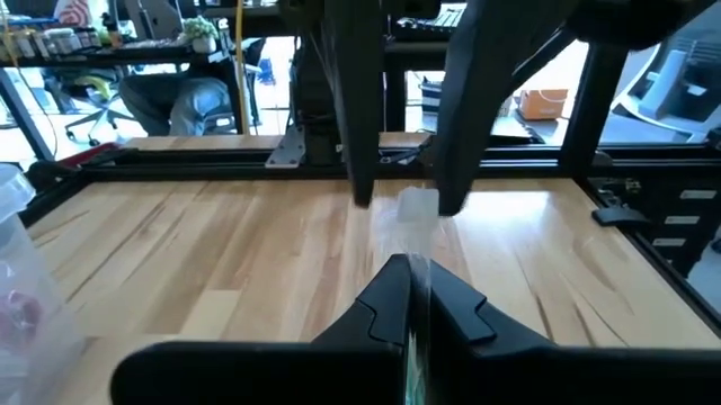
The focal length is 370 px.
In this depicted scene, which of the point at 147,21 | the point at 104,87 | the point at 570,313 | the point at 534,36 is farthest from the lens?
the point at 104,87

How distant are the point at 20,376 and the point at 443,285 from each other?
13.10 inches

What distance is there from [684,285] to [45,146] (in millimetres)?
3351

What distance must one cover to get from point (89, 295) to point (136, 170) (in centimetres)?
26.0

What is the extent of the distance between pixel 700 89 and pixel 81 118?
3.96 meters

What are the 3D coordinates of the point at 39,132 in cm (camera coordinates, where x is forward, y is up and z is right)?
(245.0, 50.3, -220.0)

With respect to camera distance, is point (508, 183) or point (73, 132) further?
point (73, 132)

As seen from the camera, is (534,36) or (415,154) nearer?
(534,36)

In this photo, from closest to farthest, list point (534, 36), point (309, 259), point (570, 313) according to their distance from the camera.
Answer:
1. point (534, 36)
2. point (570, 313)
3. point (309, 259)

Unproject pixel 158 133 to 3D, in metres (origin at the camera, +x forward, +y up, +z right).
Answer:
(2.224, 0.448, -1.262)

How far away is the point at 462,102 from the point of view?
0.10 metres

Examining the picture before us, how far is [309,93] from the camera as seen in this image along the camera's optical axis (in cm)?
47.9

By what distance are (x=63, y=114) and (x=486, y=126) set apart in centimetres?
390.0

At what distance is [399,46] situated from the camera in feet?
2.60

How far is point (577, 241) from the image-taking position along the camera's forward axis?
402 mm

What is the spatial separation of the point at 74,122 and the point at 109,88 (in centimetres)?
63.4

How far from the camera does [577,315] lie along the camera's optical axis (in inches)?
12.49

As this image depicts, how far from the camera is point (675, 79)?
4.542ft

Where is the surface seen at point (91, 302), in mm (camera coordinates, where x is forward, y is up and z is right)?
(350, -93, -264)

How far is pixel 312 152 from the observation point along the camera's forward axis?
53.6 cm

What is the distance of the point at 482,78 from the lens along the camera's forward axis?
10.1cm

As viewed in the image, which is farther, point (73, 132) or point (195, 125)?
point (73, 132)

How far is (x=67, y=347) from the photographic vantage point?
294 millimetres
